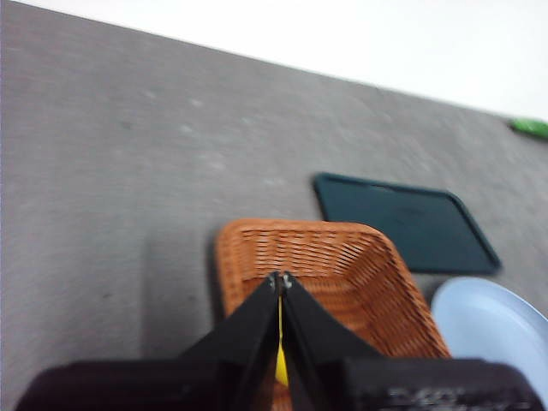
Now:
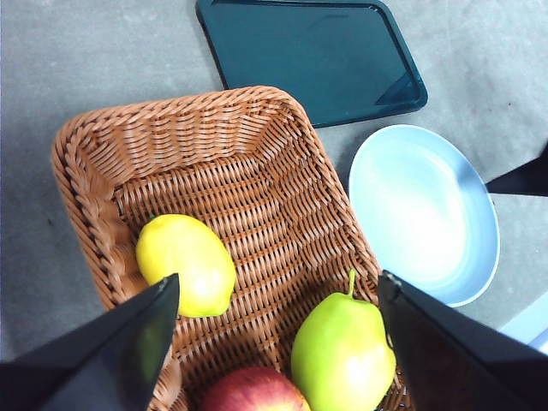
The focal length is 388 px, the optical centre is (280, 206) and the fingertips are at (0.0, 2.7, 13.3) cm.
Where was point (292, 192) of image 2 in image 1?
[381, 311]
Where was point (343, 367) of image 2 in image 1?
out of view
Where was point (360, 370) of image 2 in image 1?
out of view
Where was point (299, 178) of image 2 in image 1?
[387, 299]
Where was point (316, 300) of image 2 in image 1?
out of view
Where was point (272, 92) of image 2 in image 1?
[367, 228]
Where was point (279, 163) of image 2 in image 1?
[370, 286]
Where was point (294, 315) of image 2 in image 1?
out of view
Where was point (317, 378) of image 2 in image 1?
out of view
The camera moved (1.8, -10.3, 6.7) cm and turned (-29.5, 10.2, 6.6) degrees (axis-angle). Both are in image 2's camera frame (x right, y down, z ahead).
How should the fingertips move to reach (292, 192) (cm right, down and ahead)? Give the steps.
Same point in image 1: (381, 311)
Lens distortion: small
Without the rotation = (381, 311) rotated by (29.5, -10.2, -6.6) degrees = (308, 98)
Shift in y = 98 - 192 = -94 px
Pixels from centre = 98 - 206 = -108 px
Depth = (focal length × move down - pixels from centre × move ahead) / shift = (388 × (-10.3) - (-108) × 6.7) / (-94) = (-3996.4 - (-723.6)) / (-94) = -3272.8 / (-94) = 34.8 cm
Right of the camera = (x - centre x) × depth / focal length = (292 - 280) × 34.8 / 388 = 1.1 cm
Down from the camera = (y - centre y) × depth / focal length = (192 - 206) × 34.8 / 388 = -1.3 cm
From the fingertips = (right, down, depth) - fingertips = (1.1, -1.3, 34.8) - (0.0, 2.7, 13.3) = (1.1, -4.0, 21.5) cm
Between the fingers? no
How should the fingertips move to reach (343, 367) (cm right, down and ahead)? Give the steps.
Same point in image 1: out of view, so can't triangulate
Depth ≈ 26.3 cm
Right of the camera = (x - centre x) × depth / focal length = (343 - 280) × 26.3 / 388 = 4.3 cm
Down from the camera = (y - centre y) × depth / focal length = (367 - 206) × 26.3 / 388 = 10.9 cm
From the fingertips = (right, down, depth) - fingertips = (4.3, 10.9, 26.3) - (0.0, 2.7, 13.3) = (4.3, 8.2, 13.0) cm
Between the fingers? no
